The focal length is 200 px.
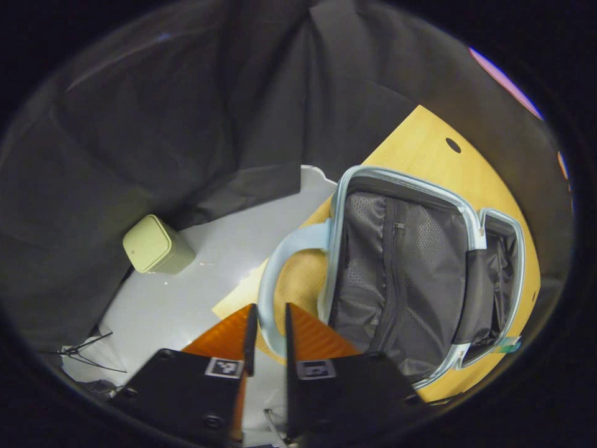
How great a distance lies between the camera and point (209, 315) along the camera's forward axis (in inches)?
42.33

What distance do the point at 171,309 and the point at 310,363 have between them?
4.698ft

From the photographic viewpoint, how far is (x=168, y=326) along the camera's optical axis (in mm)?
997

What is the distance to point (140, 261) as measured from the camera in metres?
0.734

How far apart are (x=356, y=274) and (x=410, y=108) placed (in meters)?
0.592

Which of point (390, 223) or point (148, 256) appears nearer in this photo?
point (390, 223)

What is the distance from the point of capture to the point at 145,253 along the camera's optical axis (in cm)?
74.7

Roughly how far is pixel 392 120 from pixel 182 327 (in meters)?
1.695

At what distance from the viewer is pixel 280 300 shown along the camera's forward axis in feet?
0.625

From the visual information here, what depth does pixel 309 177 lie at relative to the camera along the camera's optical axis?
57.69 inches

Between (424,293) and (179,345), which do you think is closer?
(424,293)

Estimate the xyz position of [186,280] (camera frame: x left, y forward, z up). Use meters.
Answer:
(0.737, 1.121, -0.428)

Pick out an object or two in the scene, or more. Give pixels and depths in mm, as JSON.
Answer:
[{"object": "wooden table", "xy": [425, 142], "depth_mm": 309}, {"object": "pale green bin", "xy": [156, 244], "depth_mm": 763}, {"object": "light blue suitcase", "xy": [413, 273], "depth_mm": 207}]

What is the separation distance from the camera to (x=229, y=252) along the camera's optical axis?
4.017 ft

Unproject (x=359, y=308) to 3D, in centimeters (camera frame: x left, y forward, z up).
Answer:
(-7.1, 19.6, -10.5)

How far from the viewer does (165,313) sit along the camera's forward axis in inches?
40.21

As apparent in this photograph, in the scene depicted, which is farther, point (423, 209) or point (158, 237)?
point (158, 237)
